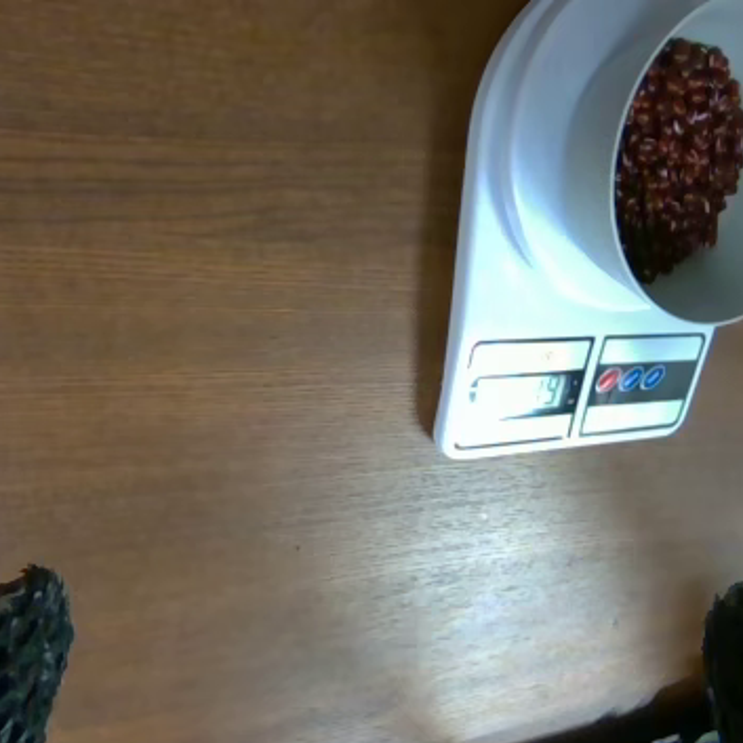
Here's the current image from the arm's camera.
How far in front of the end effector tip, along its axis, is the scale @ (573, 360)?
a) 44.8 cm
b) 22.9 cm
b
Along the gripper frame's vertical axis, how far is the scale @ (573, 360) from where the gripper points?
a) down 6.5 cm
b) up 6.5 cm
a
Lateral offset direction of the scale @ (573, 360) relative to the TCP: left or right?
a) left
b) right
b
